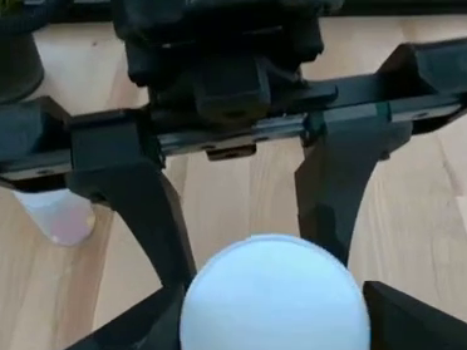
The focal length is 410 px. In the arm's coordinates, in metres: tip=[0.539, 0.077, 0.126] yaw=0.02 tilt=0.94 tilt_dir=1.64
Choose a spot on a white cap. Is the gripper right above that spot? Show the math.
White cap: pixel (274, 315)
Where the gripper would land: (272, 297)
Gap right in the picture ≈ 0.000 m
Gap up in the picture ≈ -0.009 m
Picture right, in the arm's axes = (cos(yaw), sin(yaw)) = (cos(0.02), sin(0.02)) = (1.000, 0.020)
Picture up, in the arm's axes = (-sin(yaw), cos(yaw)) = (-0.020, 1.000)
Move = gap right * picture right + gap up * picture up = 0.000 * (1.000, 0.020) + (-0.009) * (-0.020, 1.000) = (0.000, -0.009) m
Target = tip + move = (0.539, 0.077) + (0.000, -0.009) = (0.539, 0.068) m
Length of the move = sqrt(0.000^2 + (-0.009)^2) = 0.009 m
Lined up (within 0.02 m)? 0.009 < 0.02, so yes
